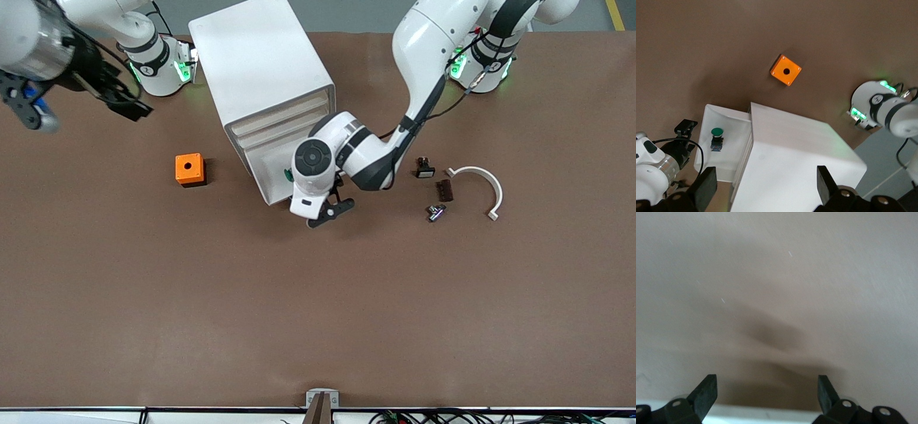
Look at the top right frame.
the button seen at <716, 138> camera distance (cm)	58.1
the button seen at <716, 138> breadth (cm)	3.6
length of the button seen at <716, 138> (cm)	8.5
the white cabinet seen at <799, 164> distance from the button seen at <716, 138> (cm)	30.2
